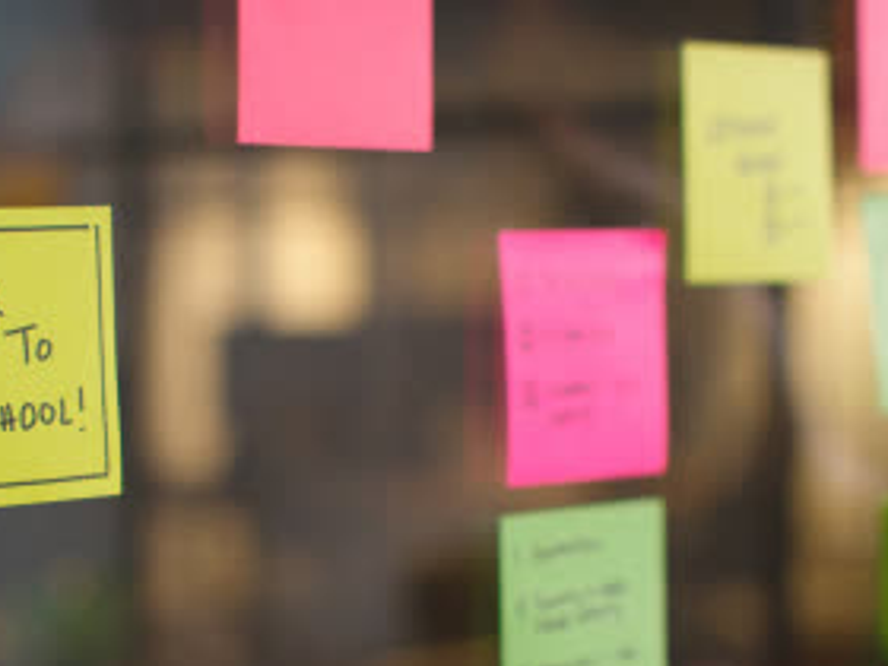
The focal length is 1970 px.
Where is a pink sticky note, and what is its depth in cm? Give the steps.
Pixel: (585, 353)
Edge pixels: (585, 229), (585, 480)
Apparent span = 480 − 229 = 251 px
Real span ≈ 7.5 cm
Depth = focal length × real span / apparent span = 1970 × 7.5 / 251 = 58.9 cm
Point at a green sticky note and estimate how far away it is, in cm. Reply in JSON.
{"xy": [581, 629], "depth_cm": 59.0}
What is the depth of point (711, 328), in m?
0.618
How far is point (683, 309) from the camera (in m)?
0.606
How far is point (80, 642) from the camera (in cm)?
70.7
